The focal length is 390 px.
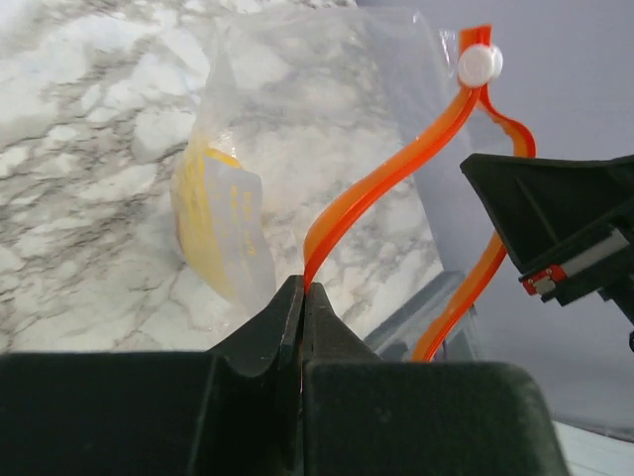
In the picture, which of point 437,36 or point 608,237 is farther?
point 437,36

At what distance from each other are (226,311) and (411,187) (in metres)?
0.388

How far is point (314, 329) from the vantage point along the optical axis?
0.093 metres

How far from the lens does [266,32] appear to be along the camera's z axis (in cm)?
48.5

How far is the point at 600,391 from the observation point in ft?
2.021

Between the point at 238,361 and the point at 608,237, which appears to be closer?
the point at 238,361

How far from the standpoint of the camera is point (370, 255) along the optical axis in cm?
57.2

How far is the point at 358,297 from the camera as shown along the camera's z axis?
0.546 meters

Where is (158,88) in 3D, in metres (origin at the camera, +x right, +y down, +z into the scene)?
(-0.164, -0.157, 0.394)

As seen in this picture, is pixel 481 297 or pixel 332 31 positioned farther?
pixel 481 297

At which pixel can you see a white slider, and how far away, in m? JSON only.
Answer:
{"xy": [479, 64], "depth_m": 0.146}

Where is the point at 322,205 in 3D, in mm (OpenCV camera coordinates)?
(4, -49, 519)

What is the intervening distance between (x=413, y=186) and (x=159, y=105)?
0.421m

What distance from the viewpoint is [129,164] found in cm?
36.7

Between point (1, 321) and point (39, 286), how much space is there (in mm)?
35

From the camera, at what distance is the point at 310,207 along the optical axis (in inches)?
19.95

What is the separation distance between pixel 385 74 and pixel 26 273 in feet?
1.837

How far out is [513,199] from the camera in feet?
0.715
